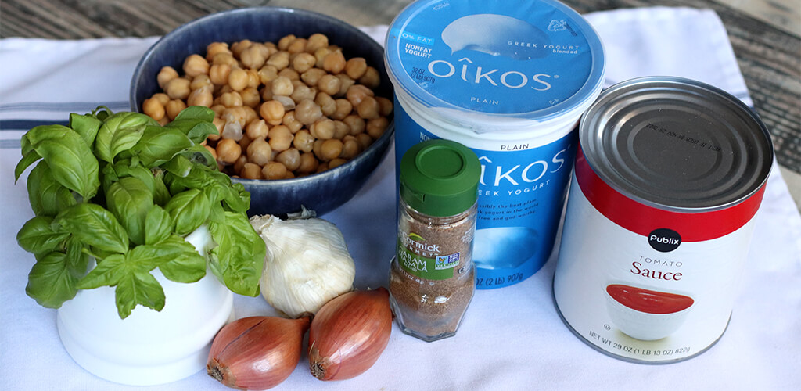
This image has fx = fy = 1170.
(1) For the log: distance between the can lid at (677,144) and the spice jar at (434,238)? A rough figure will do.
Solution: 0.14 m
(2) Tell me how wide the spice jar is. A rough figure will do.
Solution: 0.04 m
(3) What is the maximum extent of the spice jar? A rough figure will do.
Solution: 0.11 m
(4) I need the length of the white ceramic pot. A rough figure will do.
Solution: 0.09 m
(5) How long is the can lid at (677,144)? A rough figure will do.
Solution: 0.10 m
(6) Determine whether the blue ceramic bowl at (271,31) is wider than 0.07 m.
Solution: yes
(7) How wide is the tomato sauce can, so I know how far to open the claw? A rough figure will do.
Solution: 0.10 m
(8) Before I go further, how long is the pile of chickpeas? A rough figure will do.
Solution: 0.15 m
